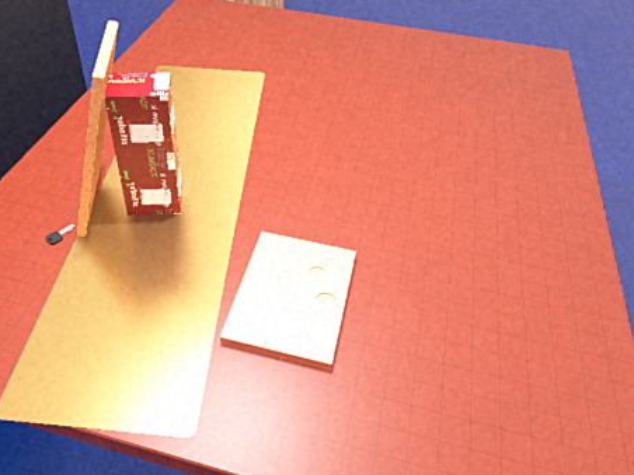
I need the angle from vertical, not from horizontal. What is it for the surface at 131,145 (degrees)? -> 0
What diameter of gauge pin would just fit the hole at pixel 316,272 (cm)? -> 2
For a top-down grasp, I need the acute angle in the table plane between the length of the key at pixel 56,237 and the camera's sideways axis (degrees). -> 52
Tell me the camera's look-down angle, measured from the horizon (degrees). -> 46
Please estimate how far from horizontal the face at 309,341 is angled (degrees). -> 0
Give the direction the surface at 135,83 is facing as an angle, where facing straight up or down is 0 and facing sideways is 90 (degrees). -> 0
